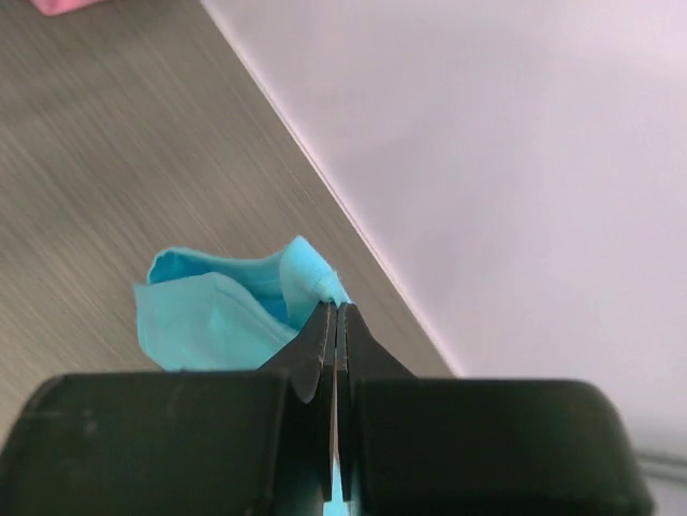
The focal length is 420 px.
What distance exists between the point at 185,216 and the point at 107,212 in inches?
3.53

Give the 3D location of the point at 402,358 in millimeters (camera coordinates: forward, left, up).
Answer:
(691, -93, -166)

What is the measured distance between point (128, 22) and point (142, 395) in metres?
0.678

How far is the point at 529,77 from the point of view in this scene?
16.30 inches

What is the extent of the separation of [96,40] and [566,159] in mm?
586

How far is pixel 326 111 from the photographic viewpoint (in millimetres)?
609

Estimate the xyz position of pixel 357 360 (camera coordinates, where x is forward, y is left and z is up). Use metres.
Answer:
(0.089, -0.003, -0.022)

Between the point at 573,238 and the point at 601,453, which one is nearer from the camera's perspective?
the point at 601,453

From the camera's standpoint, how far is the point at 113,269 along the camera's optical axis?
0.493 m

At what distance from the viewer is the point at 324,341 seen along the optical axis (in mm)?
101

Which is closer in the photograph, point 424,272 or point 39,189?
point 39,189

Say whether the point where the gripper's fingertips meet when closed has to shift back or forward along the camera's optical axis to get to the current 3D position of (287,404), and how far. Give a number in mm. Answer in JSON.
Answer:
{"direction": "back", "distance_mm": 108}

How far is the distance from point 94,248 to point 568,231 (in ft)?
1.808

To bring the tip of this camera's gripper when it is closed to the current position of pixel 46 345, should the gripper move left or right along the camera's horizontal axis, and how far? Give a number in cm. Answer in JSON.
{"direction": "left", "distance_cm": 31.6}

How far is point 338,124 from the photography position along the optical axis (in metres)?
0.610

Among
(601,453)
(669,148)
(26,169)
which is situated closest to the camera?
(601,453)

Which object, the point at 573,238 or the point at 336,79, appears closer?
the point at 573,238

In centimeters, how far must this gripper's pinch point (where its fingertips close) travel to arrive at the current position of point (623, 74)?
37.3

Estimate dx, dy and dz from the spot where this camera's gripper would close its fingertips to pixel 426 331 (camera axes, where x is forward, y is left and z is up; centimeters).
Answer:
(58.2, -14.5, -11.1)

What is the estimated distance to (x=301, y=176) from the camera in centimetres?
65.6

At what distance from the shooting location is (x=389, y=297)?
70.2 centimetres

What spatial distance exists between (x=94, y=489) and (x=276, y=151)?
644 mm

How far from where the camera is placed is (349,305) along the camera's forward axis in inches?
5.35

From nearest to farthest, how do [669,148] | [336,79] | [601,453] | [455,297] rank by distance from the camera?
[601,453] < [669,148] < [336,79] < [455,297]

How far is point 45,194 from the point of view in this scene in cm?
47.1

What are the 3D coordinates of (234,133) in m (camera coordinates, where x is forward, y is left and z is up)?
(0.610, 0.161, 0.180)

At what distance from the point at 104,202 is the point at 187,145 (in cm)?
13.3
